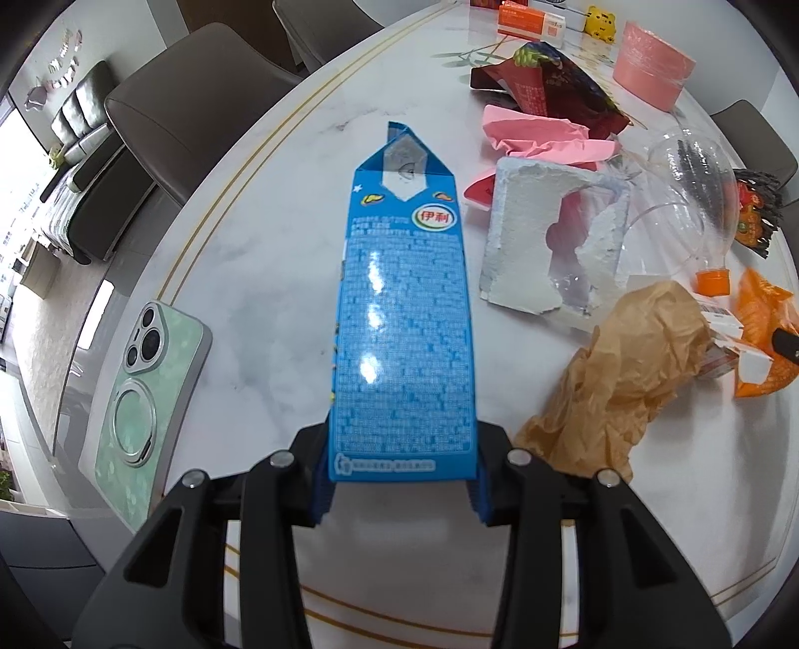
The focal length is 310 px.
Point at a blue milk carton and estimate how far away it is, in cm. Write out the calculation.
Pixel: (402, 329)
Endpoints: (337, 302), (469, 302)
Apparent size = 469 - 337 = 132 px
Physical size ≈ 3.8 cm
Depth = focal length · physical size / apparent size = 310 · 3.8 / 132 = 8.9 cm
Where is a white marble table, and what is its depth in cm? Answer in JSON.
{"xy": [260, 279], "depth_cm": 17.5}
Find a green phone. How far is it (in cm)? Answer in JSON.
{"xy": [145, 394], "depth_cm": 13.9}
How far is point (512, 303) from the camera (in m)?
0.151
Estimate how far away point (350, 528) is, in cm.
12.1
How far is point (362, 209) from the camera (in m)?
0.095
